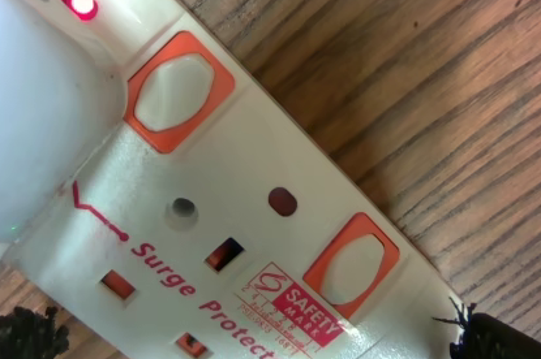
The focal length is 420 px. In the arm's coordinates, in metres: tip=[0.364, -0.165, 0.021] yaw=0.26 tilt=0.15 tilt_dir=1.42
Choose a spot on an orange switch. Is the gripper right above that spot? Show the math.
Orange switch: at (350, 269)
Where the gripper would land: (257, 331)
Gap right in the image ≈ 0.020 m
Gap up in the image ≈ 0.014 m
Image right, in the arm's axes = (cos(yaw), sin(yaw)) = (cos(0.26), sin(0.26)) = (0.966, 0.257)
Image up, in the arm's axes = (-sin(yaw), cos(yaw)) = (-0.257, 0.966)
Move = gap right * image right + gap up * image up = 0.020 * (0.966, 0.257) + 0.014 * (-0.257, 0.966) = (0.016, 0.019) m
New position = tip + move = (0.364, -0.165) + (0.016, 0.019) = (0.380, -0.146) m
Distance to move = sqrt(0.016^2 + 0.019^2) = 0.025 m
Lined up (within 0.02 m)? 0.025 >= 0.02, so no
